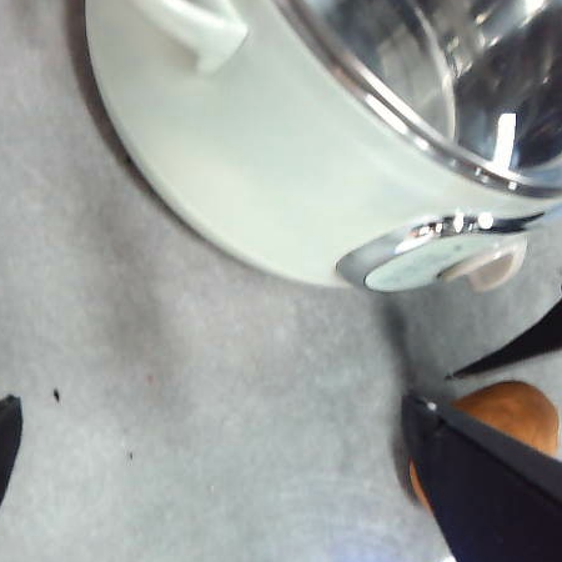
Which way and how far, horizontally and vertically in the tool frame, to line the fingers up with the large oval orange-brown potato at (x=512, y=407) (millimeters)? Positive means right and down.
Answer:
(169, 100)
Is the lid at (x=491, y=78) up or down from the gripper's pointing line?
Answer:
up
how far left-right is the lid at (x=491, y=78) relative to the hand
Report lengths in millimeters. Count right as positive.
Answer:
161
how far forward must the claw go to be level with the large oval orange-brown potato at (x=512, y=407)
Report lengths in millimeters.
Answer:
165
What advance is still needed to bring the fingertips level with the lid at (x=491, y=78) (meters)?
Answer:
0.24
